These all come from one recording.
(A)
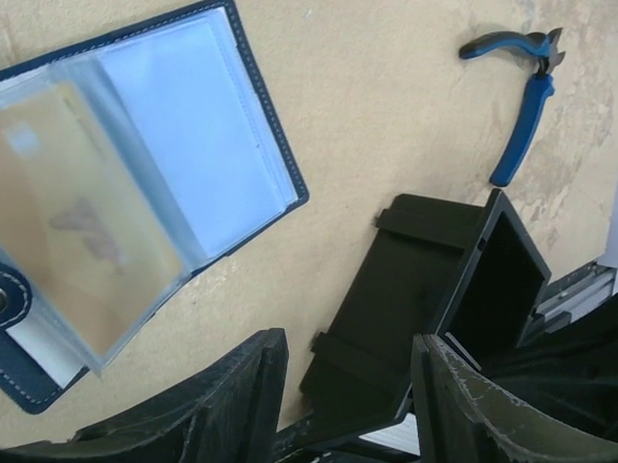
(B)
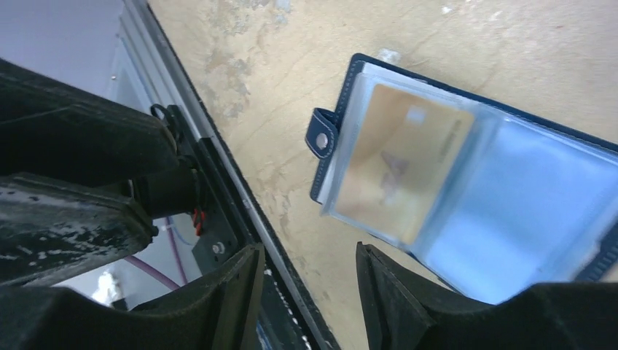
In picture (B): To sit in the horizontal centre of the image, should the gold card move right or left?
left
